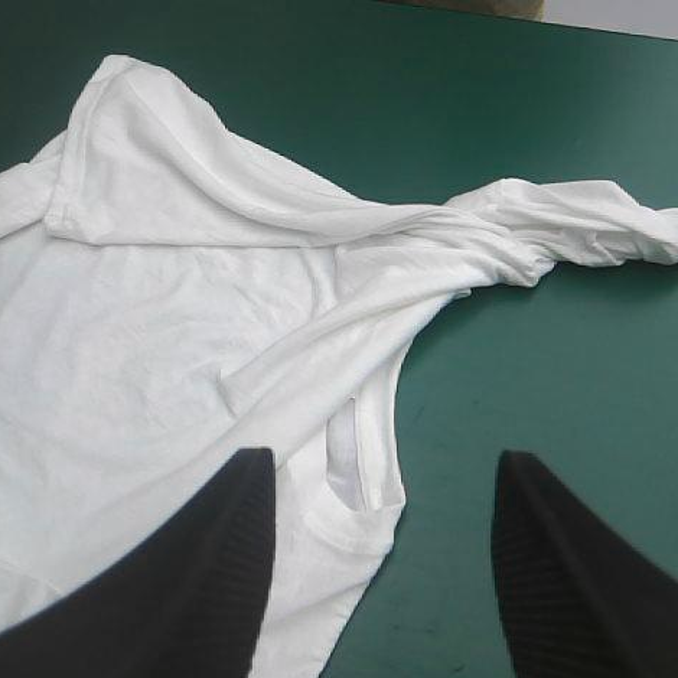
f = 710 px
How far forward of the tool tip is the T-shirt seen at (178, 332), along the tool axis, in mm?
362 mm.

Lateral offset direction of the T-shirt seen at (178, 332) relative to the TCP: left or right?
Left.

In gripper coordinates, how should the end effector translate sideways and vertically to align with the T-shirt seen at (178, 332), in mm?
142 mm to the left, 118 mm down.

